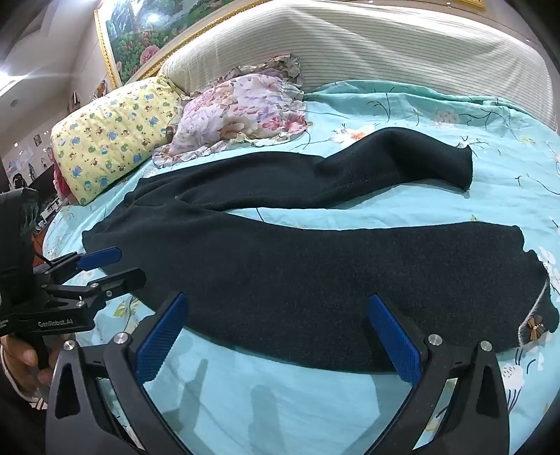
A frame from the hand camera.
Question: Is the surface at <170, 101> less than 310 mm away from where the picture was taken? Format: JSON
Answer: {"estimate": false}

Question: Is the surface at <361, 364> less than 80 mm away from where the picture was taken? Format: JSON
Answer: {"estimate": false}

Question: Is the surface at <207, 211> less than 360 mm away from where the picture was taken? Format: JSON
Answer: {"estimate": true}

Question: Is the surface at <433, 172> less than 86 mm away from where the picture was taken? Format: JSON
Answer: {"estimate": false}

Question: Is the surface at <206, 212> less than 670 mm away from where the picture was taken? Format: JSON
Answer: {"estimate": true}

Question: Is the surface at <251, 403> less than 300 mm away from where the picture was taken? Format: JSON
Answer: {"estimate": true}

